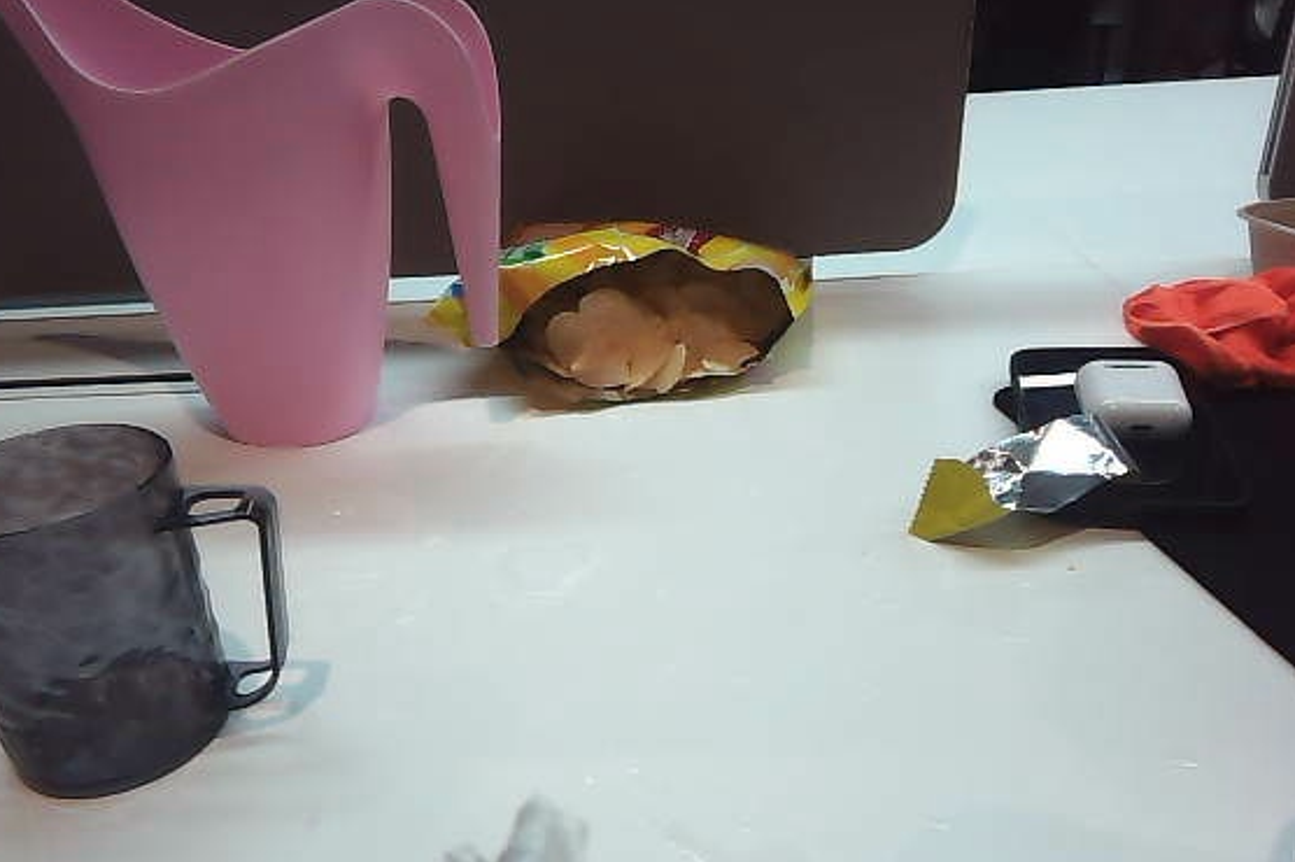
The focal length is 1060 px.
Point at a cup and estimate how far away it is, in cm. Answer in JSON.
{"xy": [64, 611], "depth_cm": 30.7}
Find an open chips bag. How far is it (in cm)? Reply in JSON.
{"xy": [632, 311], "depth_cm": 61.3}
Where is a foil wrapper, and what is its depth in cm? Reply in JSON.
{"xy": [1009, 483], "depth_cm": 42.7}
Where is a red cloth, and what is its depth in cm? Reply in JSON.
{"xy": [1226, 320], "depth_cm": 54.1}
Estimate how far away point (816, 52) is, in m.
0.660
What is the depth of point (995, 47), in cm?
322.8
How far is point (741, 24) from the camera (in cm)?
65.3
